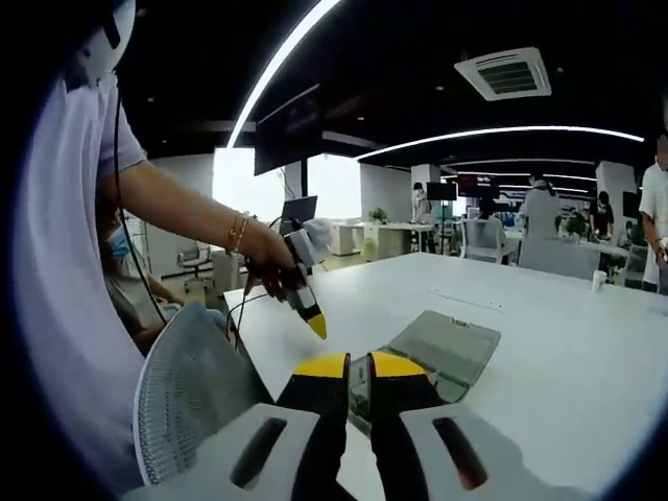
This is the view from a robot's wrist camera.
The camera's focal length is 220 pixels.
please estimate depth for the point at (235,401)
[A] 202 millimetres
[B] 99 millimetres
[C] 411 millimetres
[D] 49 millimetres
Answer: [A]
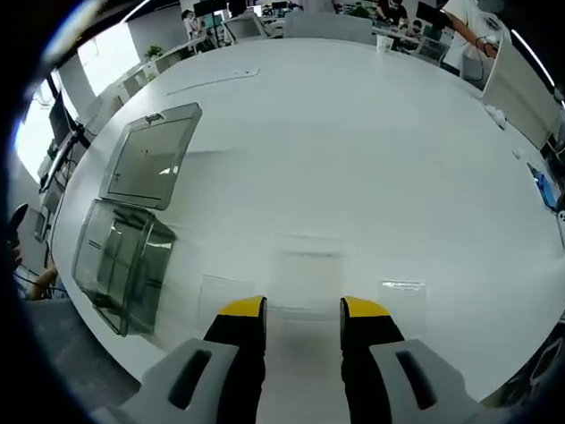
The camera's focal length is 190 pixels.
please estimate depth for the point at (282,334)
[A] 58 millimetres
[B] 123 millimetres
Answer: [B]
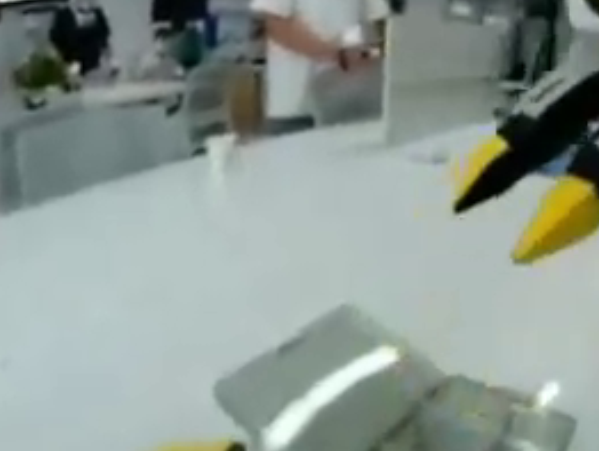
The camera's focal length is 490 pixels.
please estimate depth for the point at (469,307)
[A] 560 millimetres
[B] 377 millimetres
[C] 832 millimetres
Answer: [A]
